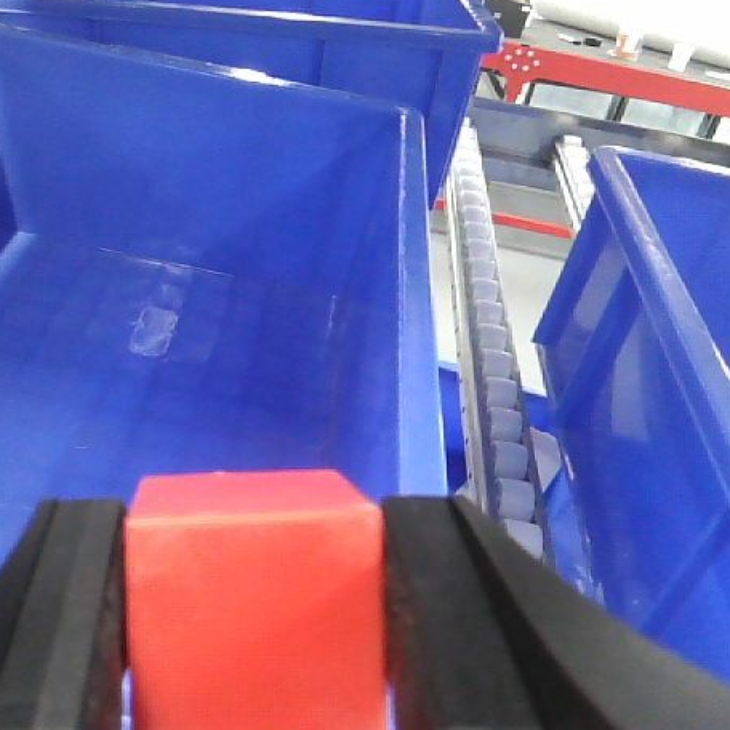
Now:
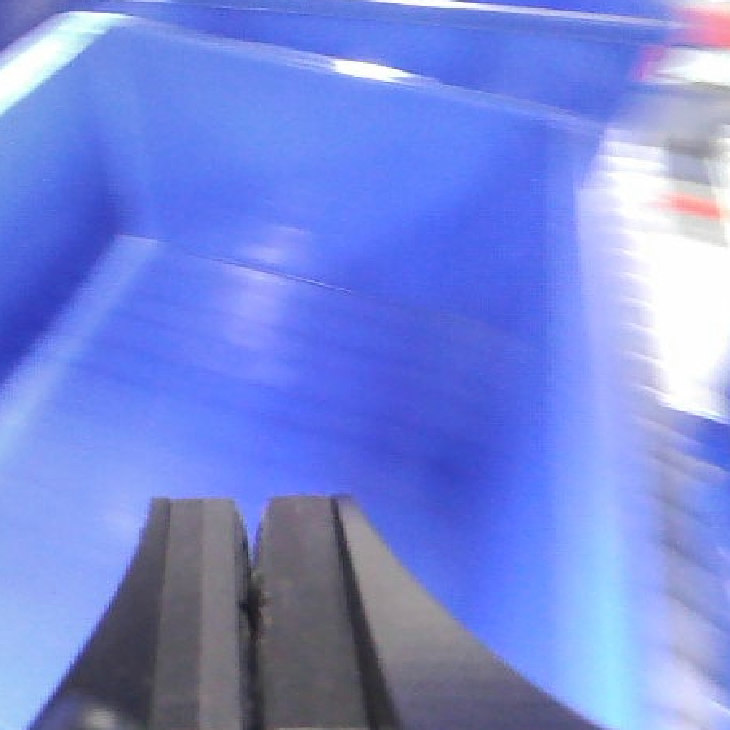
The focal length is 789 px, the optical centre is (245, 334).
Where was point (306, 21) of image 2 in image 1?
[164, 25]
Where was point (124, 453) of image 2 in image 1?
[7, 418]
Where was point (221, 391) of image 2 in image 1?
[99, 360]
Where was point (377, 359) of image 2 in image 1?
[243, 328]
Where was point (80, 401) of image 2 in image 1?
out of view
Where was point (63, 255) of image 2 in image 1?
out of view
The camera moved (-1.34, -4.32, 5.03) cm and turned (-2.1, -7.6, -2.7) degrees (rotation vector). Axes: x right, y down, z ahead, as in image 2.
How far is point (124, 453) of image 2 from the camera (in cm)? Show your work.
Same point in image 1: (7, 418)
Lens distortion: small
Corrected for the turn = (7, 418) rotated by (2.1, 7.6, 2.7) degrees = (115, 378)
Shift in y = 378 - 453 = -75 px
Pixels from centre = 378 - 334 = 44 px
Depth = (focal length · move down - pixels from centre · move ahead) / shift = (789 · (-4.32) - 44 · 5.03) / (-75) = (-3408.48 - 221.32) / (-75) = -3629.8 / (-75) = 48.4 cm
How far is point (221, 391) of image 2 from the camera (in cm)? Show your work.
Same point in image 1: (99, 360)
Lens distortion: small
Corrected for the turn = (99, 360) rotated by (2.1, 7.6, 2.7) degrees = (205, 327)
Shift in y = 327 - 391 = -64 px
Pixels from centre = 327 - 334 = -7 px
Depth = (focal length · move down - pixels from centre · move ahead) / shift = (789 · (-4.32) - (-7) · 5.03) / (-64) = (-3408.48 - (-35.21)) / (-64) = -3373.27 / (-64) = 52.7 cm
